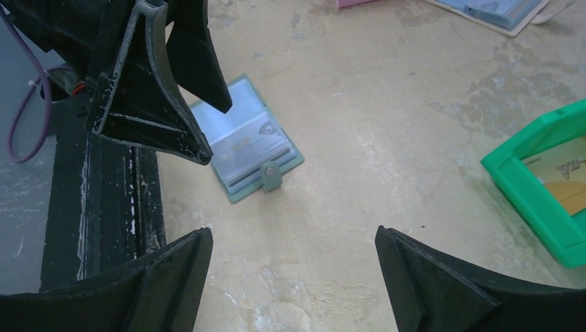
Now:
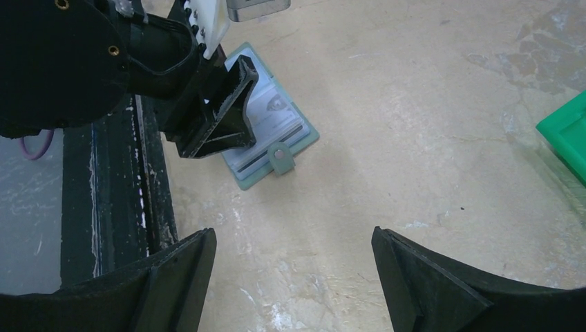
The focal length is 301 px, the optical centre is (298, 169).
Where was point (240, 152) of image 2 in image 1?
[231, 168]
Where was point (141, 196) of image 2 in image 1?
[132, 204]
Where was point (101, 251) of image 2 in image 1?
[87, 255]
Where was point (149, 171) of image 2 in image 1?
[140, 182]
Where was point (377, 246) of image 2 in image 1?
on the gripper
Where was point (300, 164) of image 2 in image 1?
[286, 183]
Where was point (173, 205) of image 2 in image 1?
[164, 214]
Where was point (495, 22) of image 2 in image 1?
[451, 78]
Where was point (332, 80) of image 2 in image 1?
[317, 113]
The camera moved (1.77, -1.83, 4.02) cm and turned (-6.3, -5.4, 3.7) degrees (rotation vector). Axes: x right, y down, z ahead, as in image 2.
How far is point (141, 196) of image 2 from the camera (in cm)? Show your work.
Same point in image 1: (132, 204)
Lens distortion: small
With the camera's turn undone = (132, 204) rotated by (6.3, 5.4, -3.7) degrees = (170, 179)
Parallax in x = 170 − 141 = 29 px
Pixels from centre = 170 − 298 = -128 px
Depth = (focal length × move right − pixels from centre × move ahead) / parallax = (301 × 1.77 − (-128) × 4.02) / 29 = (532.77 − (-514.56)) / 29 = 1047.33 / 29 = 36.1 cm
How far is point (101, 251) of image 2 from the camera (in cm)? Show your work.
Same point in image 1: (87, 255)
Lens distortion: small
With the camera's turn undone = (87, 255) rotated by (6.3, 5.4, -3.7) degrees = (136, 228)
Parallax in x = 136 − 101 = 35 px
Pixels from centre = 136 − 298 = -162 px
Depth = (focal length × move right − pixels from centre × move ahead) / parallax = (301 × 1.77 − (-162) × 4.02) / 35 = (532.77 − (-651.24)) / 35 = 1184.01 / 35 = 33.8 cm
